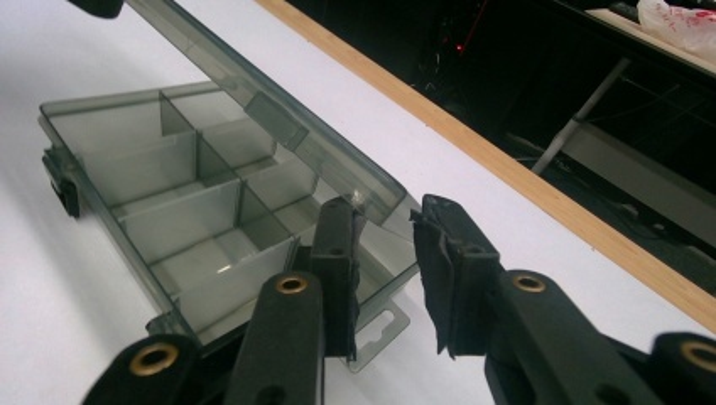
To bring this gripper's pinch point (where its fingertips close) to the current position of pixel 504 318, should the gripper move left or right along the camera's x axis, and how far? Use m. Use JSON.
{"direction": "right", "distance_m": 0.017}

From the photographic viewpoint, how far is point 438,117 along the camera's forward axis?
0.474 m

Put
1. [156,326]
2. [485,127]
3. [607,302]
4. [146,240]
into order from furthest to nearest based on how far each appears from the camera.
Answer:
[485,127] > [607,302] > [146,240] > [156,326]

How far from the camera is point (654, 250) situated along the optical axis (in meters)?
1.615

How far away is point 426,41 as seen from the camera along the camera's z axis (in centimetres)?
148.0

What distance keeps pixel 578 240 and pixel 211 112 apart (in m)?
0.332

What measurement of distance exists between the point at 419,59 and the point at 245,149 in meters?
1.429

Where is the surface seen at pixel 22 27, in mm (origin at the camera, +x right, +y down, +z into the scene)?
(-283, -148, 310)

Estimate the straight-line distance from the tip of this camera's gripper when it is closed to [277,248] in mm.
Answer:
84

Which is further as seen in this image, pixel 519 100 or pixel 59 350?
pixel 519 100

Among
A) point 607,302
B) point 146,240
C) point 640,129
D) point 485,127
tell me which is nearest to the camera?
point 146,240

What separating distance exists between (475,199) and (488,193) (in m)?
0.024

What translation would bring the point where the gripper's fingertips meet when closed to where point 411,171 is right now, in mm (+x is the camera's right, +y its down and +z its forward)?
(40, -35, 221)

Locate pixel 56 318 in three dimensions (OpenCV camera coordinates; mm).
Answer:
(-137, 53, 166)

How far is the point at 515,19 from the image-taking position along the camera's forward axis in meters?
1.544

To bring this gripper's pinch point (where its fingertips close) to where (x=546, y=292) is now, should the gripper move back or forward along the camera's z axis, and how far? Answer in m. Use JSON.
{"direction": "back", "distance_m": 0.047}

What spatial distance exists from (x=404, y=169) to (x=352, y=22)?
4.578 ft

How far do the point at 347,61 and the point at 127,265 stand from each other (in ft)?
1.345

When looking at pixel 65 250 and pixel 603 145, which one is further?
pixel 603 145

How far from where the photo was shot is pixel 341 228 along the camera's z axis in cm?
8.7

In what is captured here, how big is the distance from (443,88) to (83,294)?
6.417ft

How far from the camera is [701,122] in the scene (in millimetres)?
1272

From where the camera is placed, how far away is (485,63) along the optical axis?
5.593 ft

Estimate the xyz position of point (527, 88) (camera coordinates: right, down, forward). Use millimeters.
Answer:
(703, -470, 1508)

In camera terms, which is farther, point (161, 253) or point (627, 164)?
point (627, 164)

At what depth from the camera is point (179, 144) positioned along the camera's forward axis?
0.219 meters

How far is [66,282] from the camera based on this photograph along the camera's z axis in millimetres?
178
